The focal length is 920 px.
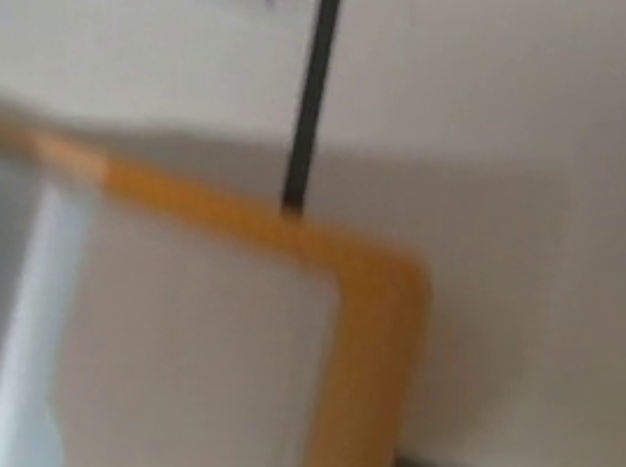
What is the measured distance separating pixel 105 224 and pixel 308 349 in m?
0.038

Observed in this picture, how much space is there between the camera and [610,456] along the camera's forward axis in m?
0.134

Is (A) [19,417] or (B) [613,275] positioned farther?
(A) [19,417]

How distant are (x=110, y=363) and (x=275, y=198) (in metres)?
0.038

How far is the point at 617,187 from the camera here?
5.21 inches

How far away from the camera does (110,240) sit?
149mm

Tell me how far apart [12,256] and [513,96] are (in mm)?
85

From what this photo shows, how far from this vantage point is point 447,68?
0.139 metres

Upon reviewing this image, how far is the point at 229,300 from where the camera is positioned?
0.476ft

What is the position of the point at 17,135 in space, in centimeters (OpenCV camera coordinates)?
(-5.1, -1.7, 15.8)

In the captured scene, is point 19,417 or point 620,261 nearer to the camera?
point 620,261

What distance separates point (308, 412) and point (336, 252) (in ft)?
0.082

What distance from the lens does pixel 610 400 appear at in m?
0.133

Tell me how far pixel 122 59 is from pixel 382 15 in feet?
0.149

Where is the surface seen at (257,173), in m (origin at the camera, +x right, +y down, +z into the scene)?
(-0.009, -0.010, 0.148)

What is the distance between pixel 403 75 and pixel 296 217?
0.028 m

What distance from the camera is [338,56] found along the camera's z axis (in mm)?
144

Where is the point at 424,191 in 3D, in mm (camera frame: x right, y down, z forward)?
(17, -6, 141)

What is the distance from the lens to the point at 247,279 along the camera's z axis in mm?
144

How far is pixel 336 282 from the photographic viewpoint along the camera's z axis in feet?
0.466
